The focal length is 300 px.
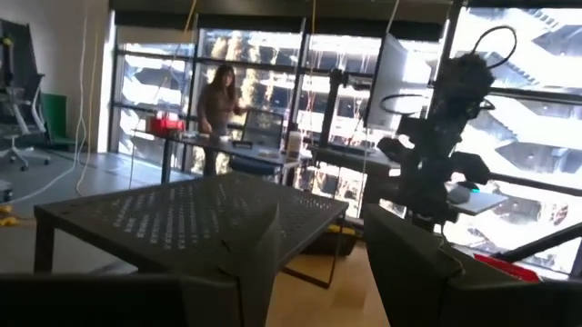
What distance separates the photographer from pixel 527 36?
2.583m

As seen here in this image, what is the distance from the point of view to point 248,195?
42.8cm

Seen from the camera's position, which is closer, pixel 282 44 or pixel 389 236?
pixel 389 236

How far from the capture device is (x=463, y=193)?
48.91 inches

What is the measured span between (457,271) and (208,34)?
4.194 metres

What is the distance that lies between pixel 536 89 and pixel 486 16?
31.63 inches

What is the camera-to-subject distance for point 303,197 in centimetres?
47.0

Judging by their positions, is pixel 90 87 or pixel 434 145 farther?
pixel 90 87

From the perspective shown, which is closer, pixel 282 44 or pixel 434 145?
pixel 434 145

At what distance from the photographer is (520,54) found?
261.6cm

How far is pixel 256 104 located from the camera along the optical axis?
11.755ft

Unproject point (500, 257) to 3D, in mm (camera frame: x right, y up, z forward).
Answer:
(445, -197, 627)

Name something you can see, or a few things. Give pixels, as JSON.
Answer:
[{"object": "black mesh shelf", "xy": [190, 213]}]

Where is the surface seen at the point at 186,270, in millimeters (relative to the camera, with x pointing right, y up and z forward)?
(-78, -76, 215)

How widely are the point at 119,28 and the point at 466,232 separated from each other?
5.142 metres

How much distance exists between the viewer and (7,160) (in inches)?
127.16

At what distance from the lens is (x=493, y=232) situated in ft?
9.244

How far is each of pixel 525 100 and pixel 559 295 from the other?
338.0 centimetres
